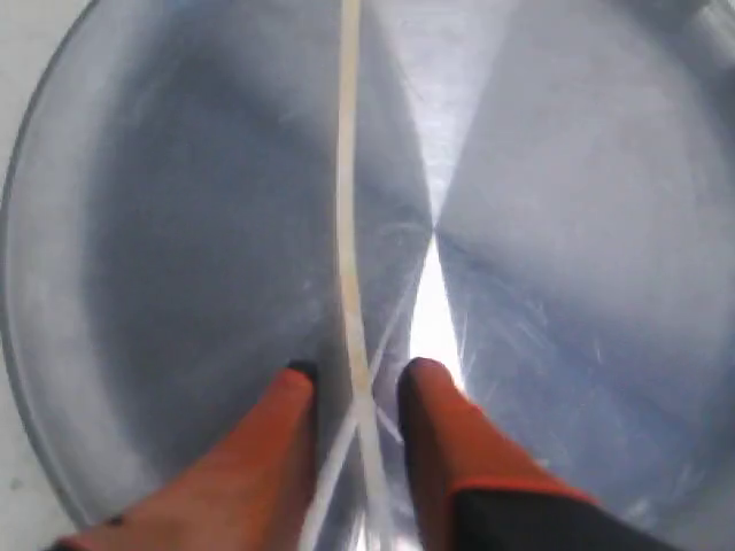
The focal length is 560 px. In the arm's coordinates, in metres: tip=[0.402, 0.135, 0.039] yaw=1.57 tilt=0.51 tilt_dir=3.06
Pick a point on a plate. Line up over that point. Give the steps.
Plate: at (173, 230)
Going straight down, the gripper lands at: (352, 383)
Gap right in the image ≈ -0.057 m
Gap up in the image ≈ 0.046 m
Image right, in the arm's axes = (cos(yaw), sin(yaw)) = (cos(1.57), sin(1.57)) = (0.001, 1.000)
Image up, in the arm's axes = (-sin(yaw), cos(yaw)) = (-1.000, 0.001)
Move = gap right · image right + gap up · image up = -0.057 · (0.001, 1.000) + 0.046 · (-1.000, 0.001) = (-0.046, -0.057) m
New position = tip + move = (0.402, 0.135) + (-0.046, -0.057) = (0.356, 0.078) m
Length of the move = √((-0.046)² + (-0.057)²) = 0.073 m
Lined up before moving (within 0.02 m)? 0.073 ≥ 0.02, so no
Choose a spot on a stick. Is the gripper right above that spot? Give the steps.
Stick: at (343, 230)
Going straight down, the gripper lands at: (352, 383)
Gap right in the image ≈ -0.003 m
Gap up in the image ≈ 0.048 m
Image right, in the arm's axes = (cos(yaw), sin(yaw)) = (cos(1.57), sin(1.57)) = (0.001, 1.000)
Image up, in the arm's axes = (-sin(yaw), cos(yaw)) = (-1.000, 0.001)
Move = gap right · image right + gap up · image up = -0.003 · (0.001, 1.000) + 0.048 · (-1.000, 0.001) = (-0.048, -0.003) m
New position = tip + move = (0.402, 0.135) + (-0.048, -0.003) = (0.354, 0.132) m
Length of the move = √((-0.048)² + (-0.003)²) = 0.048 m
Lined up (within 0.02 m)? 0.048 ≥ 0.02, so no
